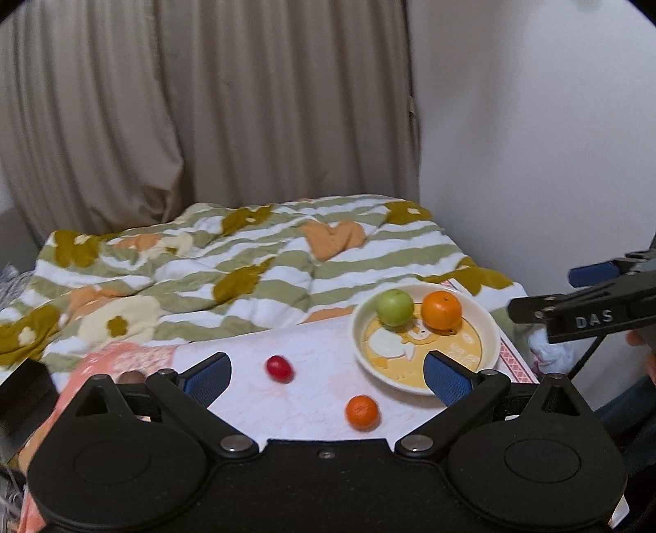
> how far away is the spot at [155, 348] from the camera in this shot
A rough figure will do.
43 centimeters
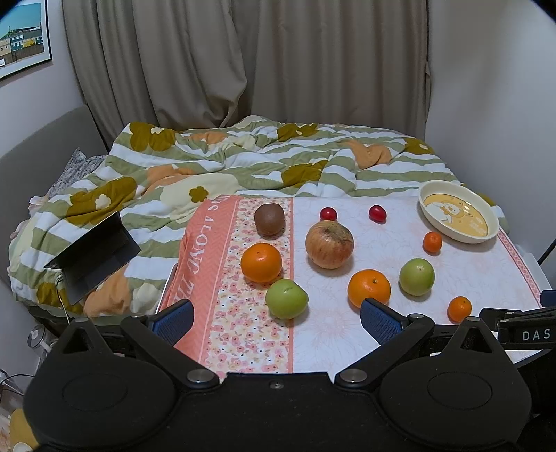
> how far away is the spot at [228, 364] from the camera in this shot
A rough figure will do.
29 centimeters
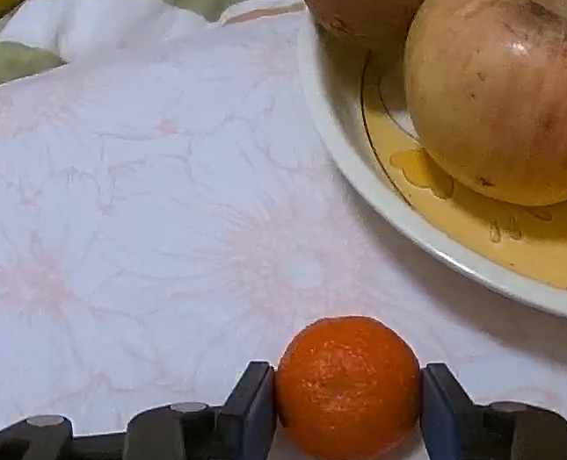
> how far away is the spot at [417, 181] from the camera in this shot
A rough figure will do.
20 centimeters
